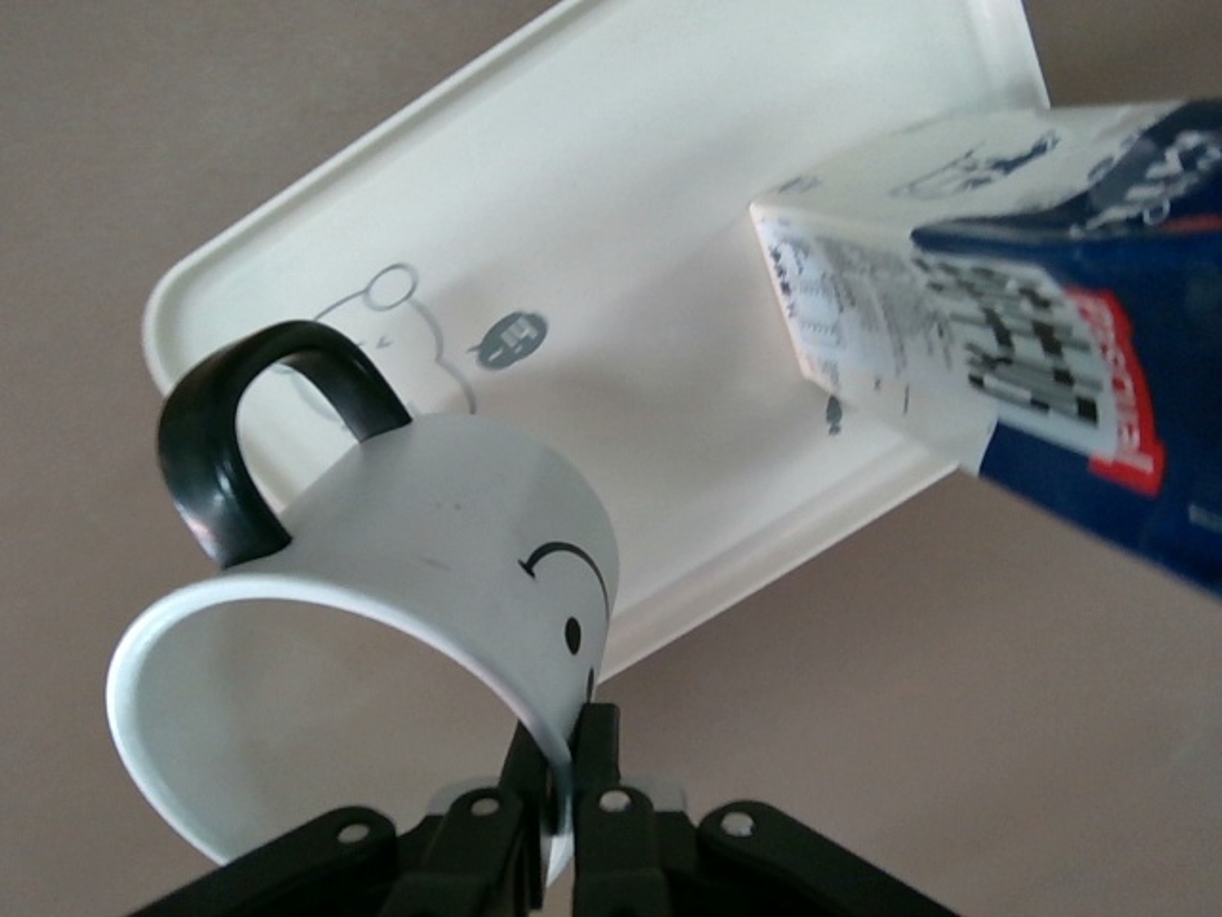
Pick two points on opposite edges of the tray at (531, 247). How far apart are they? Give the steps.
Physical span ≈ 22.6 cm
Edges: (493, 51), (827, 545)
Span in pixels = √((827 - 493)² + (545 - 51)²) = 596 px
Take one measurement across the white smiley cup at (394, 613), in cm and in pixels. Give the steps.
Physical span ≈ 8.4 cm
Edges: (200, 580), (601, 648)
Span in pixels = √((601 - 200)² + (648 - 580)²) = 407 px
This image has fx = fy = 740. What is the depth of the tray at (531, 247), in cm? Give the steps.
Distance from the camera = focal length · physical span / span in pixels = 740 · 22.6 / 596 = 28.1 cm
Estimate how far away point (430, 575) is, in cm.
14.1
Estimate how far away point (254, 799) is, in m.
0.171
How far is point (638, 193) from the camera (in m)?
0.256
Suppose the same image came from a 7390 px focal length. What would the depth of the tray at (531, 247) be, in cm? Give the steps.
Distance from the camera = focal length · physical span / span in pixels = 7390 · 22.6 / 596 = 280.2 cm
